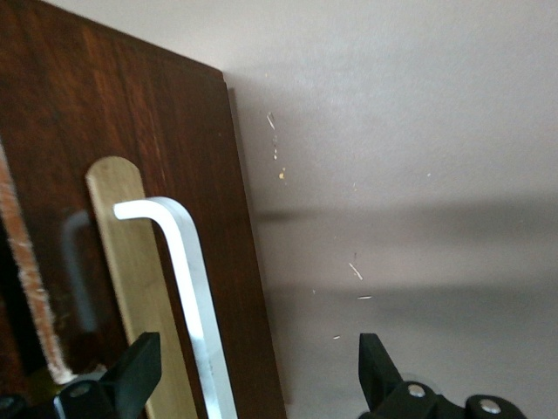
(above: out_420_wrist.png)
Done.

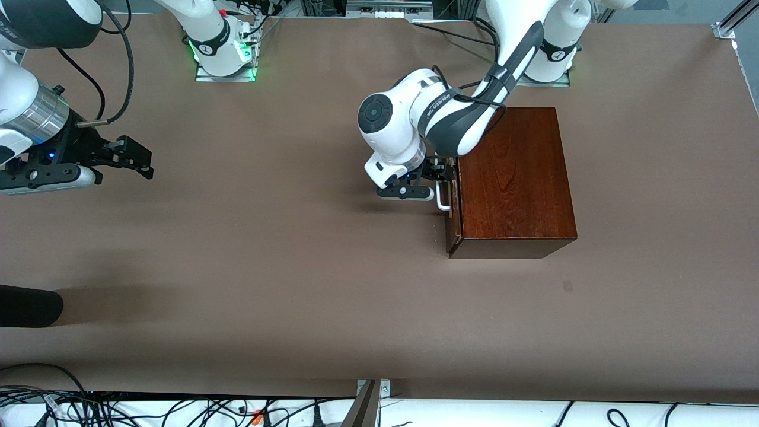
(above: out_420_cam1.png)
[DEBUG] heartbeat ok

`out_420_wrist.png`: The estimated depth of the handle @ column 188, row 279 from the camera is 143 mm.
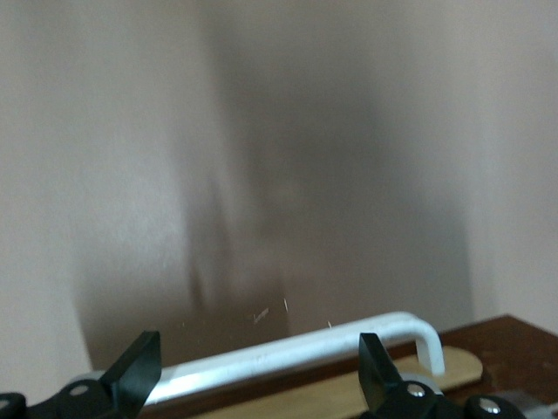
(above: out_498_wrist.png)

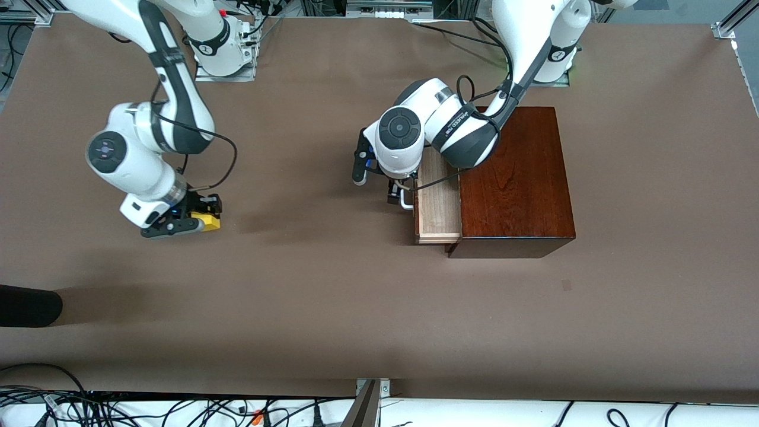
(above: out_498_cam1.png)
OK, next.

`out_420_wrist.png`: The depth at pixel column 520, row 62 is 217 mm.
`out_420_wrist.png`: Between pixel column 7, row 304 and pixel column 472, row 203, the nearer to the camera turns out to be pixel column 7, row 304.
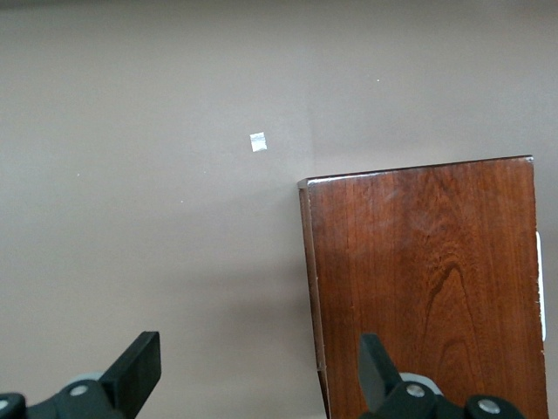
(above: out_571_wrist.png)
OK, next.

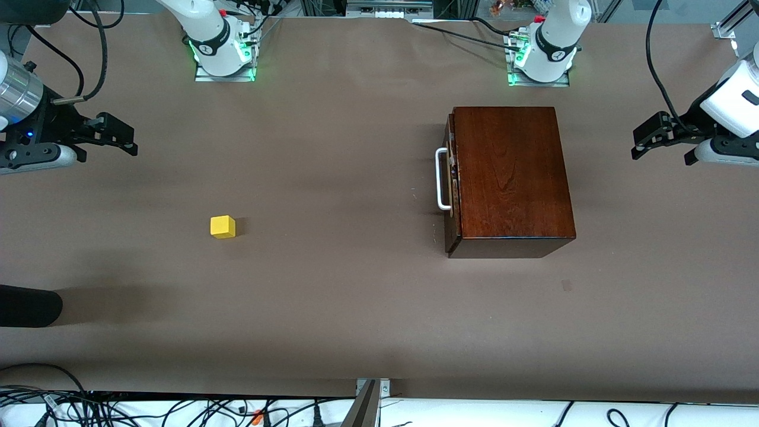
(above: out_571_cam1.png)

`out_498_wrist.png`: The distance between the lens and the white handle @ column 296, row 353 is 172 mm.
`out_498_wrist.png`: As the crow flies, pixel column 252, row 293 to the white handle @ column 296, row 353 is 134 mm.
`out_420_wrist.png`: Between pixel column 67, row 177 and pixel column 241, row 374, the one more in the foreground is pixel column 67, row 177.
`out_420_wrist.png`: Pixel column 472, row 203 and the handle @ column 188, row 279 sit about 206 mm from each other.
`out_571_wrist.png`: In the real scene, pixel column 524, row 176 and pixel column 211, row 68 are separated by 482 mm, point to point.
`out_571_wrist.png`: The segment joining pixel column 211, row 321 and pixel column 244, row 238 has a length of 159 mm.
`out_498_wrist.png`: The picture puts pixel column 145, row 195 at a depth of 279 mm.
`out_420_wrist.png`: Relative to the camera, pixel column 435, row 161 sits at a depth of 245 mm.
